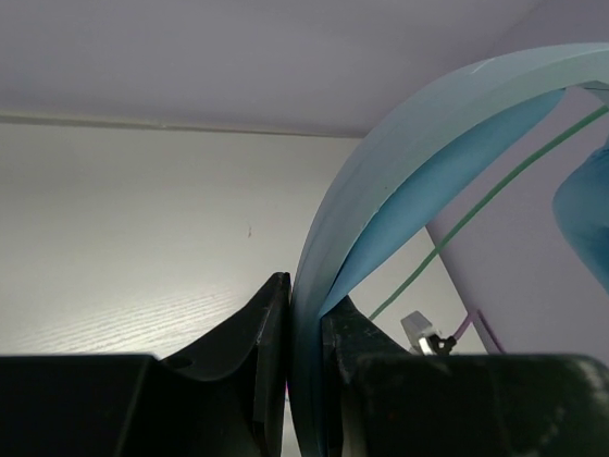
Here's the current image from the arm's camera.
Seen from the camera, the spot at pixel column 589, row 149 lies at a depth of 721 millimetres.
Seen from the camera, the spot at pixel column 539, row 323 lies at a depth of 805 millimetres.
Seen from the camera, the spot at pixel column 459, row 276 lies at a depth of 928 millimetres.
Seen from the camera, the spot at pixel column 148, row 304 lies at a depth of 531 millimetres.
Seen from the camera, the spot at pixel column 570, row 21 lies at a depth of 723 millimetres.
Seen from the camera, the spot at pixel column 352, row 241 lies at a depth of 107 millimetres.
